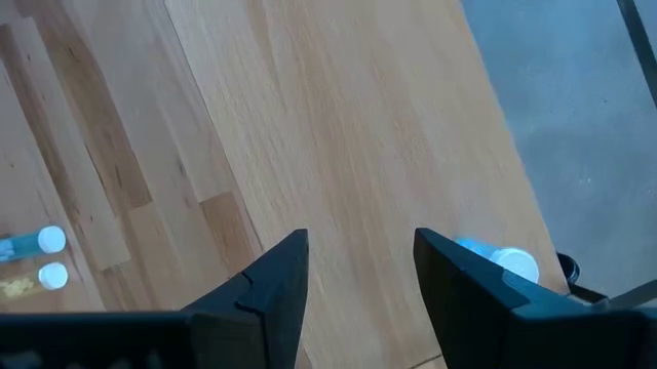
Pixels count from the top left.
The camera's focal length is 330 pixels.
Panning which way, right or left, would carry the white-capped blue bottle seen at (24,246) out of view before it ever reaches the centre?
right
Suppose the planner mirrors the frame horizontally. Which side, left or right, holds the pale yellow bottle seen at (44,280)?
right
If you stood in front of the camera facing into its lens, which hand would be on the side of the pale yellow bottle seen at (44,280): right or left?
right
